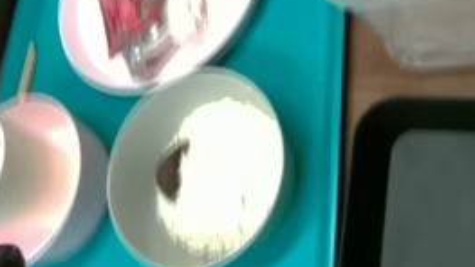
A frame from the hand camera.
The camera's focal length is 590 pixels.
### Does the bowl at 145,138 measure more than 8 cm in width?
yes

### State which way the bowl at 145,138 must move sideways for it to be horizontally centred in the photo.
right

